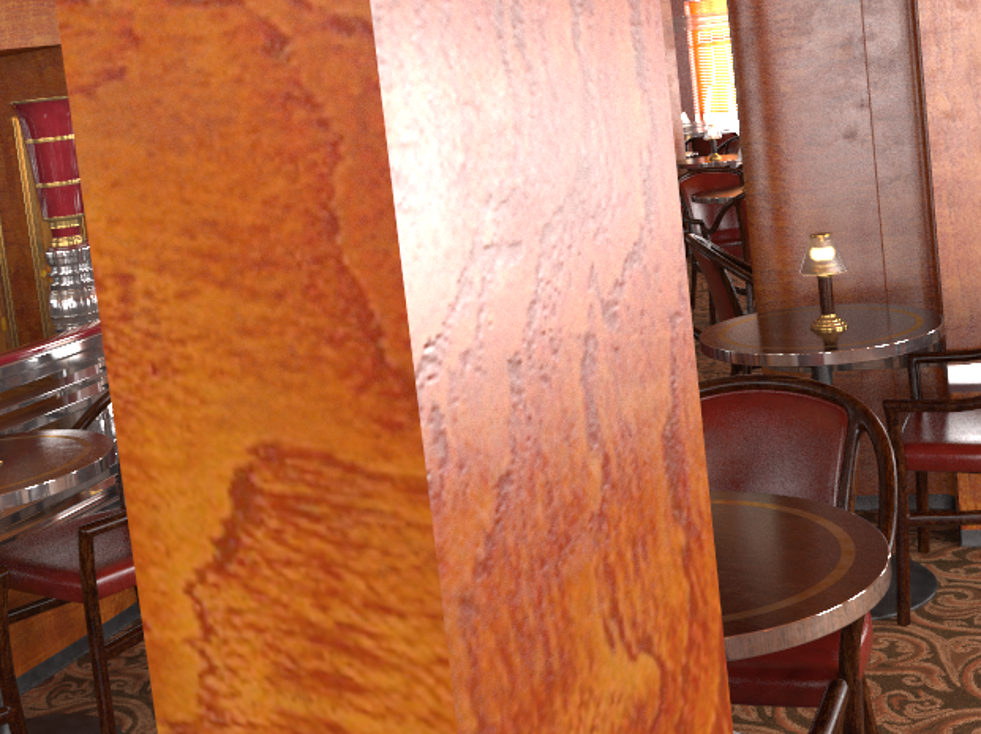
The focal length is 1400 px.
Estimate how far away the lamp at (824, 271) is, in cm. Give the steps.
Opposite edges: (822, 232), (823, 334)
True size ~ 27.2 cm
Size in the image = sqrt((823 - 822)**2 + (334 - 232)**2) = 102 px
Depth = focal length * true size / size in the image = 1400 * 27.2 / 102 = 373.3 cm
